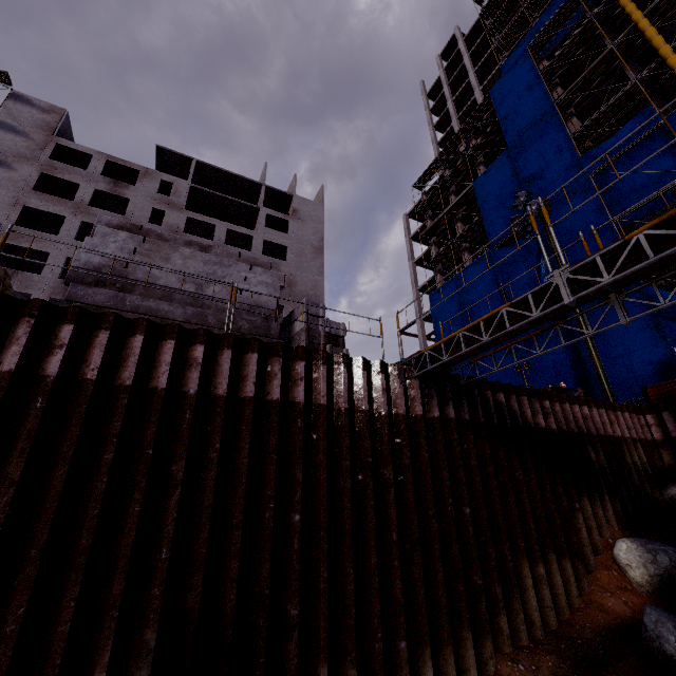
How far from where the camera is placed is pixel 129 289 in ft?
22.3

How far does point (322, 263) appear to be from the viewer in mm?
40781

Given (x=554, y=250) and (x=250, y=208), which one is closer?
(x=554, y=250)

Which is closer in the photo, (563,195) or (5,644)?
(5,644)

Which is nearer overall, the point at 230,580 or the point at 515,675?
the point at 230,580

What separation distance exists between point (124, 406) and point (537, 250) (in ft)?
89.2

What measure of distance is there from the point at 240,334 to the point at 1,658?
215 inches

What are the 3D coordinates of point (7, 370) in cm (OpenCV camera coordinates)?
(-477, 47, 488)

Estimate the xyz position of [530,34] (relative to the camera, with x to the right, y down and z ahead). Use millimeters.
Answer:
(19515, -30743, 34219)

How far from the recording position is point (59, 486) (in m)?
4.64

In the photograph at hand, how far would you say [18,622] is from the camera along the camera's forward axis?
4.00 meters

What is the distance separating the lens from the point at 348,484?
21.3ft

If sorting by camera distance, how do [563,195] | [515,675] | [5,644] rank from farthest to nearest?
[563,195] → [515,675] → [5,644]

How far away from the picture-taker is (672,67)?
1872cm

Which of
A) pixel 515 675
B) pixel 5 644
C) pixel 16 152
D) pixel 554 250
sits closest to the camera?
pixel 5 644

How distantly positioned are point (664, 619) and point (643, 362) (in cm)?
1660

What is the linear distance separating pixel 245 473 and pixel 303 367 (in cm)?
231

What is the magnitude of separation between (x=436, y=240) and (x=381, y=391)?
35.1m

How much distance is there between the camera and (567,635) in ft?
22.8

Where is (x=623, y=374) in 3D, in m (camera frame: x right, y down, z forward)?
(15.72, 2.00, 18.59)

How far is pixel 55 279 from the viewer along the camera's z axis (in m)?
27.1

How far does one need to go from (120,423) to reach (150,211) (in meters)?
34.6

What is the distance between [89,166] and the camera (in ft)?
106
